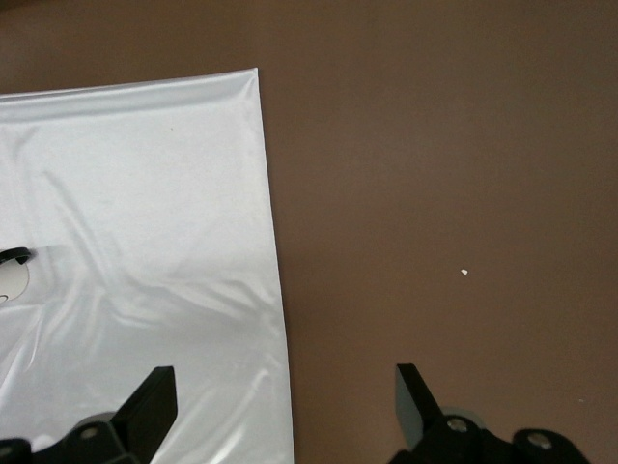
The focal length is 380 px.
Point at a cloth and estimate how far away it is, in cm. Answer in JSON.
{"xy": [133, 184], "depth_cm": 61.1}
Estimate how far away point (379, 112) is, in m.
0.584
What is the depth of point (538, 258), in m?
0.593
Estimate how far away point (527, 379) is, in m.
0.612
